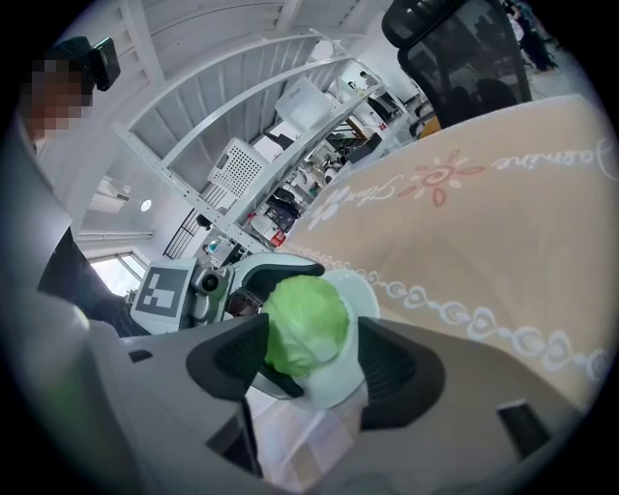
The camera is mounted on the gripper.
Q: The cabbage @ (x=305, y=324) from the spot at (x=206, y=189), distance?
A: 1.33 metres
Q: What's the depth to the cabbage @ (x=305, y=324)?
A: 0.10 metres
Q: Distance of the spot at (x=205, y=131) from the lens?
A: 0.54 metres
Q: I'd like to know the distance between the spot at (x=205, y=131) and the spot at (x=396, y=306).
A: 0.97 metres
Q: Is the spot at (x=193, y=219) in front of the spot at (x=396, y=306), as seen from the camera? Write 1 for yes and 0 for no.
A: 0
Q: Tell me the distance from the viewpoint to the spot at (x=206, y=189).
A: 1.00 metres
